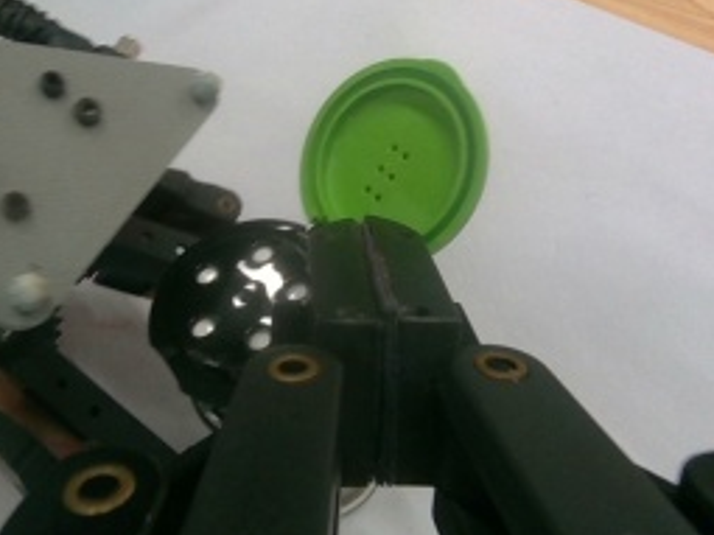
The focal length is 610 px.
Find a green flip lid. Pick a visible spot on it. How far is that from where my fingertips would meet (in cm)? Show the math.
Where the fingertips would meet: at (352, 270), depth ≈ 11.2 cm
Green flip lid: at (399, 152), depth ≈ 10.8 cm
Forward = object depth − fingertip depth = 10.8 − 11.2 = -0.4 cm
Right of the fingertips ≈ 0.8 cm
Down from the fingertips ≈ -2.1 cm
Total distance = √(forward² + right² + down²) = √((-0.4)² + 0.8² + (-2.1)²) = 2.3 cm
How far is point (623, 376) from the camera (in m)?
0.200
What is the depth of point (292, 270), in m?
0.094
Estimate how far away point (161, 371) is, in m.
0.229
